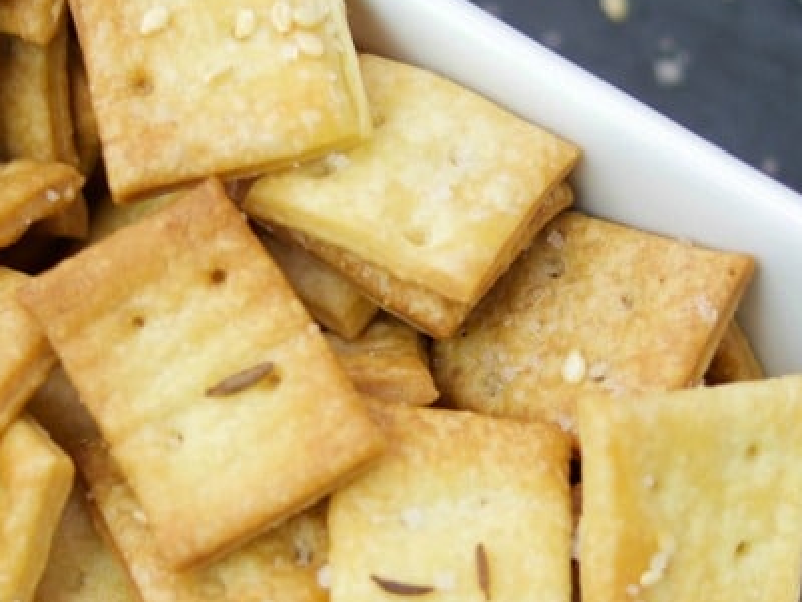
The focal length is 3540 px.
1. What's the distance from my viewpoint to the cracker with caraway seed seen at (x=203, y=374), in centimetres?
That's 32 centimeters.
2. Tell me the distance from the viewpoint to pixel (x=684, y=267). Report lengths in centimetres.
32 centimeters, roughly.
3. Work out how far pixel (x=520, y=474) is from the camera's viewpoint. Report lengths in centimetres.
Around 32 centimeters.
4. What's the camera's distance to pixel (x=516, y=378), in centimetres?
Its depth is about 33 centimeters.
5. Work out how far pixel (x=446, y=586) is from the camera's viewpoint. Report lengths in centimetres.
31 centimeters, roughly.
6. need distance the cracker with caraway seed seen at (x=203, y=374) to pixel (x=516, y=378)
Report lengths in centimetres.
Approximately 3 centimeters.
